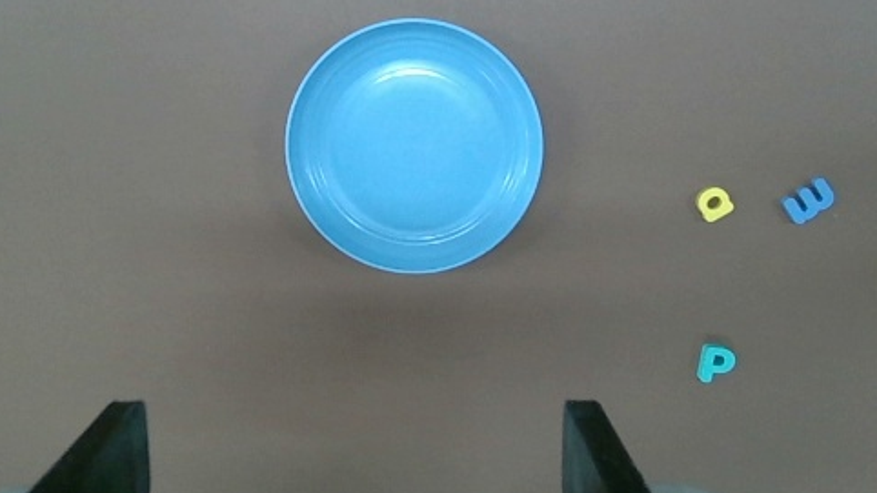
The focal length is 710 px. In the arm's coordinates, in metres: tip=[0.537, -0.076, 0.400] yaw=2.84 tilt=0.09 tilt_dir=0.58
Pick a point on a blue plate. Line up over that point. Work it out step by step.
Blue plate: pixel (415, 146)
Going straight down, the gripper lands at: (417, 150)
Offset right in the picture ≈ -0.001 m
Offset up in the picture ≈ 0.004 m
Picture right, in the arm's axes = (cos(yaw), sin(yaw)) = (cos(2.84), sin(2.84)) = (-0.955, 0.297)
Picture up, in the arm's axes = (-sin(yaw), cos(yaw)) = (-0.297, -0.955)
Move = offset right × picture right + offset up × picture up = -0.001 × (-0.955, 0.297) + 0.004 × (-0.297, -0.955) = (0.000, -0.004) m
New position = tip + move = (0.537, -0.076) + (0.000, -0.004) = (0.537, -0.080) m
Distance to move = √(0.000² + (-0.004)²) = 0.004 m
Lined up before the move (within 0.02 m)? 0.004 < 0.02, so yes
